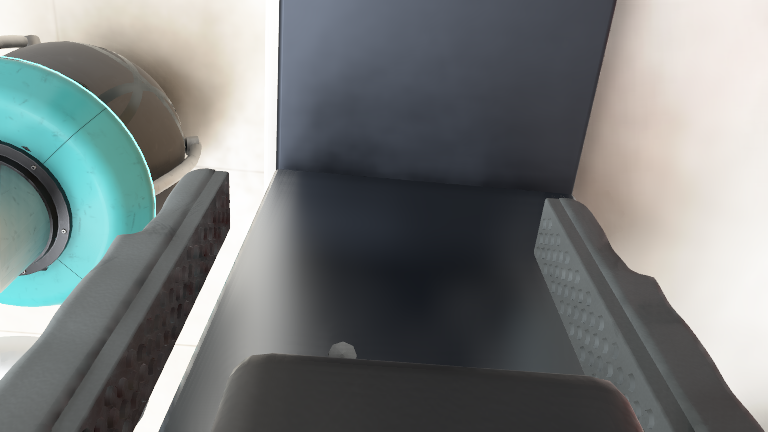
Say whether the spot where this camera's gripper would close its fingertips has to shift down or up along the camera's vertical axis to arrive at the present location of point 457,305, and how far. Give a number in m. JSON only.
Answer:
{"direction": "down", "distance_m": 0.023}

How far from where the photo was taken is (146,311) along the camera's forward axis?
0.351 feet

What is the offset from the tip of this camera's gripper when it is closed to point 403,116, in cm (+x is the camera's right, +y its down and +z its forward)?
(0.6, -3.4, 5.6)

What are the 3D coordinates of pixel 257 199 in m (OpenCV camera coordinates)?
(-0.248, -0.032, 1.257)

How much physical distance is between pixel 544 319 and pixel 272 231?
0.08 m

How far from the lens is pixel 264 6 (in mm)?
1104

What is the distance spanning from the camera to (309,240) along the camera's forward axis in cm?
18.4

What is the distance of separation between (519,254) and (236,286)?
3.21 inches

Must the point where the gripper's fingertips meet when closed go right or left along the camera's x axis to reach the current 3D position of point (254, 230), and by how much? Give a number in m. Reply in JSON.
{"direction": "left", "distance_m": 0.038}

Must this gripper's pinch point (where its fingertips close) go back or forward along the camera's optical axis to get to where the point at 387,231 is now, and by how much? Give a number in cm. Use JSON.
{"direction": "forward", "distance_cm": 2.5}

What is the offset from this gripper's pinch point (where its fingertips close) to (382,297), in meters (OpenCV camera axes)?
(-0.001, 0.021, -0.009)

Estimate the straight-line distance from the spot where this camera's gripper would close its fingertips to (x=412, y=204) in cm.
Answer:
4.6

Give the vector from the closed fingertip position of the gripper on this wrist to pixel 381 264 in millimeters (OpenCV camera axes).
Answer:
(-1, 14, 6)

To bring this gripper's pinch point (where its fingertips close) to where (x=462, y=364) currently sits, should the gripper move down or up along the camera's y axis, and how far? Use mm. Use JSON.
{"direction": "down", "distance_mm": 33}

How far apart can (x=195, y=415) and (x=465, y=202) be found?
0.413ft

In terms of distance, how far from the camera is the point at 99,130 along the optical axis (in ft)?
2.68

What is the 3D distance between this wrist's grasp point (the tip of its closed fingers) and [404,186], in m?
0.06

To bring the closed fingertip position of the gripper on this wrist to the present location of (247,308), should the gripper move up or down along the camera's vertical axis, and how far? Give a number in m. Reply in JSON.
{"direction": "down", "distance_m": 0.022}

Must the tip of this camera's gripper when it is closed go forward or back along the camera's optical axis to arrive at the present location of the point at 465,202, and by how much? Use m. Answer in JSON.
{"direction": "forward", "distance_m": 0.050}

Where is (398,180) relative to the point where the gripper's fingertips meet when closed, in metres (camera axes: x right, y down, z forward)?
(0.005, -0.012, 0.063)
